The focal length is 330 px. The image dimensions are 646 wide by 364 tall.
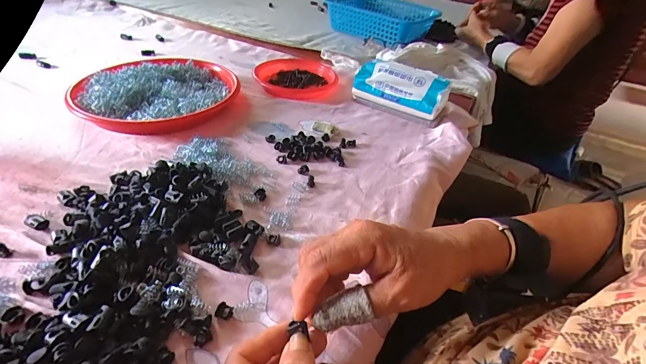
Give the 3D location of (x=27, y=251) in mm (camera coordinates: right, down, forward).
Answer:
(-276, 64, 305)

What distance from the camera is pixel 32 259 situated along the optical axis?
0.30 meters

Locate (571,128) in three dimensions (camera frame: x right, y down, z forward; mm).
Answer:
(781, -168, 1025)

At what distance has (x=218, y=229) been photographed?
1.093 feet

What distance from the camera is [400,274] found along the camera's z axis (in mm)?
225

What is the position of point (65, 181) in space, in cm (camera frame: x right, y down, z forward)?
(-30.5, 0.0, 38.5)

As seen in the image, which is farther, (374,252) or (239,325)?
(239,325)

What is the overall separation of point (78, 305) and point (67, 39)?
30.82 inches

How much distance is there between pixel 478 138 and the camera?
0.74 meters

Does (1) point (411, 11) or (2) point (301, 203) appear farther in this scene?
(1) point (411, 11)

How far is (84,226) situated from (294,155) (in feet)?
0.83

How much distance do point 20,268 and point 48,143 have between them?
8.82 inches

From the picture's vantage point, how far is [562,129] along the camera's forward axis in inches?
39.98

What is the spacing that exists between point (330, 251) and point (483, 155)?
943mm

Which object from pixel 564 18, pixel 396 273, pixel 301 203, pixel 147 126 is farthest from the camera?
pixel 564 18

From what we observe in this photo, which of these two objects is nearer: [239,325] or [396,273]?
[396,273]

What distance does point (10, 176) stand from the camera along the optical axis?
386 millimetres

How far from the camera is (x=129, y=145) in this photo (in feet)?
1.48

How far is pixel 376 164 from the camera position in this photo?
46.1 centimetres

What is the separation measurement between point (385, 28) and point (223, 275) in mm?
958

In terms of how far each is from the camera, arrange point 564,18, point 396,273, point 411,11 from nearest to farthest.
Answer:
point 396,273 → point 564,18 → point 411,11

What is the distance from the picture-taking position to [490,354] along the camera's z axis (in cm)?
23.1

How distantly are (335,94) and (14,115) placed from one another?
52.5cm
